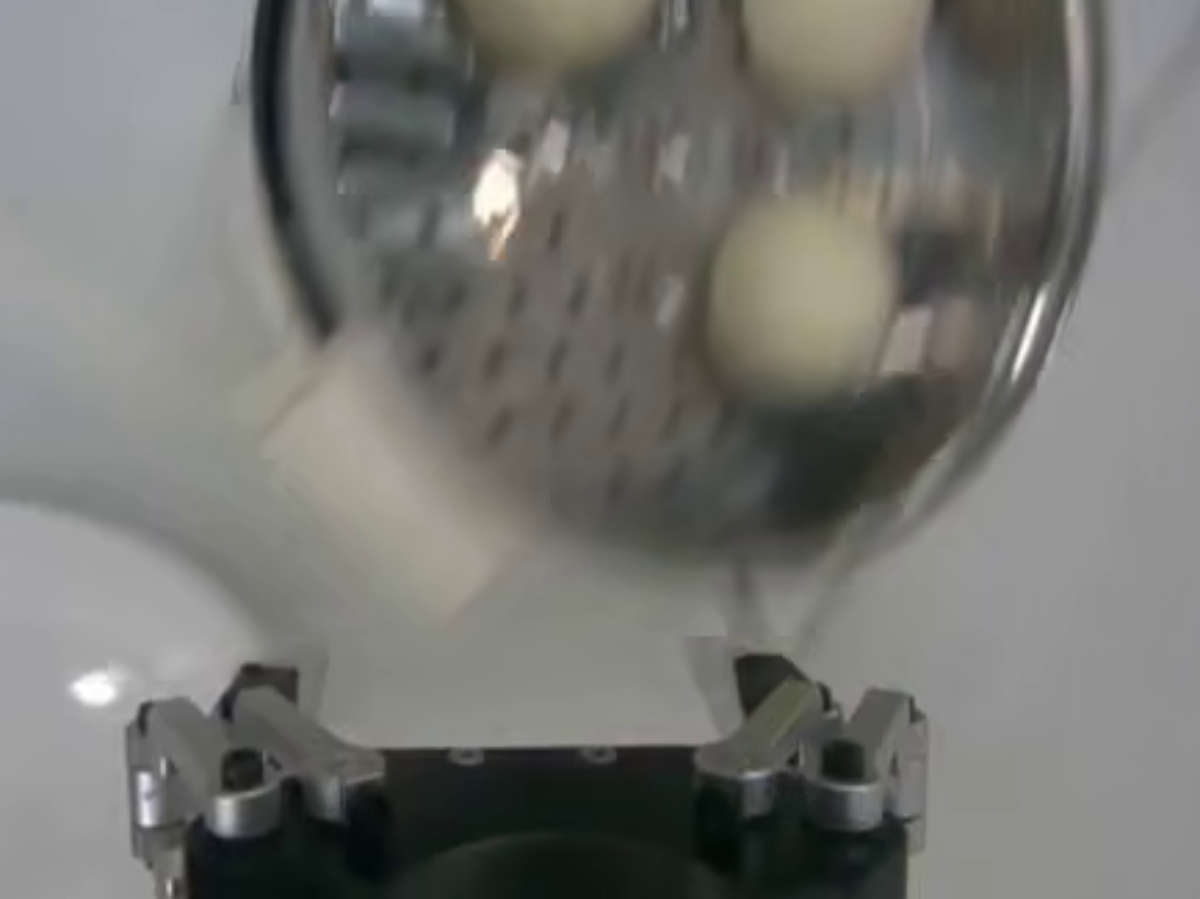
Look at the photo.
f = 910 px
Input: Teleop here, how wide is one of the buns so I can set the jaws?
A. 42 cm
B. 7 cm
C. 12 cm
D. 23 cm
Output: B.
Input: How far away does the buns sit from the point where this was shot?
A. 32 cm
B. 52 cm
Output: A.
